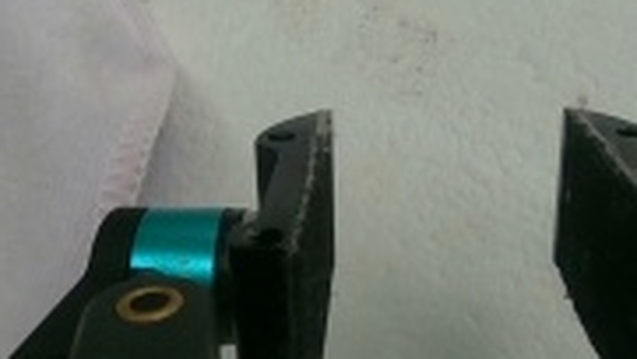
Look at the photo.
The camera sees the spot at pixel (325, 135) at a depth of 98 millimeters.
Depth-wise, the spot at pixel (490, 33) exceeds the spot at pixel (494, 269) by 30 millimeters.
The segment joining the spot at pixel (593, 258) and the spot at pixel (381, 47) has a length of 90 millimeters.
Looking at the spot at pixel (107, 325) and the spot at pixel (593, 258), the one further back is the spot at pixel (593, 258).
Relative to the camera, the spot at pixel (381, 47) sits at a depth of 169 millimeters.
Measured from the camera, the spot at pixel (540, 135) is 153 millimeters away.
